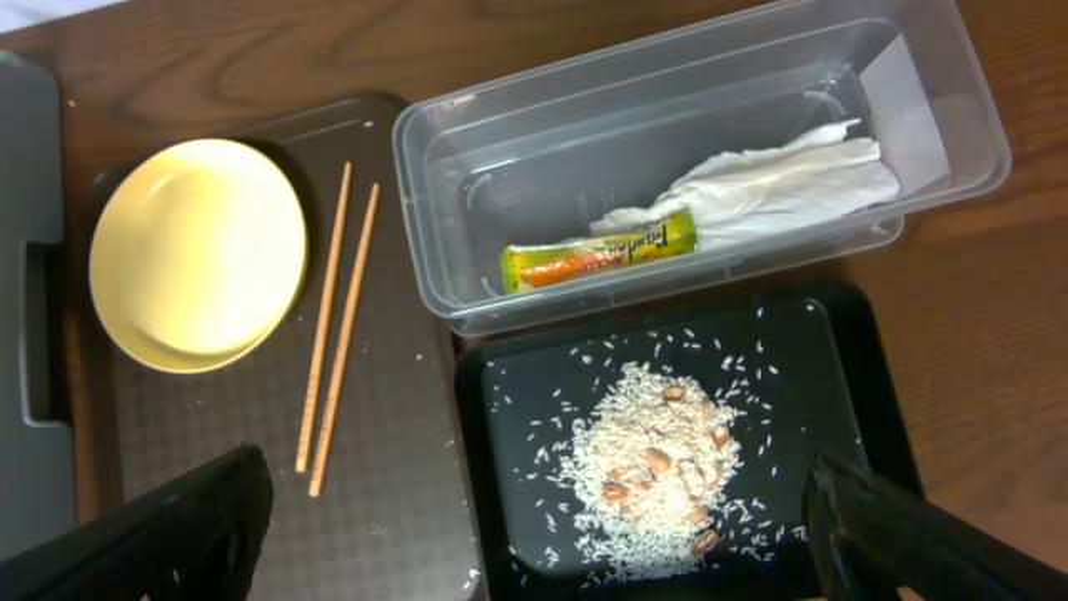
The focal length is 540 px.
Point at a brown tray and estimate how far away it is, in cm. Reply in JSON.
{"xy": [372, 541], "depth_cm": 38.9}
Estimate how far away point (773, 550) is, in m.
0.351
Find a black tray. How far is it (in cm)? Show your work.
Pixel: (828, 393)
Edge pixels: (474, 500), (903, 424)
Span in the image = sqrt((903 - 474)^2 + (500 - 424)^2) = 436 px
Real span ≈ 28.3 cm
Distance from the camera = focal length * real span / span in the image = 540 * 28.3 / 436 = 35.1 cm
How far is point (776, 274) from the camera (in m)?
0.378
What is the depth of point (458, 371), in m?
0.390
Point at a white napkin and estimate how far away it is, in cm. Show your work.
Pixel: (758, 192)
Edge pixels: (594, 235), (878, 159)
Span in the image = sqrt((878 - 594)^2 + (235 - 159)^2) = 294 px
Real span ≈ 19.3 cm
Distance from the camera = focal length * real span / span in the image = 540 * 19.3 / 294 = 35.4 cm
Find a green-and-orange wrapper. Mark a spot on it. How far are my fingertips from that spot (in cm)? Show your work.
Where the fingertips would meet: at (527, 497), depth ≈ 9.5 cm
Green-and-orange wrapper: at (536, 266), depth ≈ 37.1 cm
Ahead = object depth - fingertip depth = 37.1 - 9.5 = 27.6 cm
Right of the fingertips ≈ 0.5 cm
Down from the fingertips ≈ -5.7 cm
Total distance = sqrt(ahead^2 + right^2 + down^2) = sqrt(27.6^2 + 0.5^2 + (-5.7)^2) = 28.2 cm
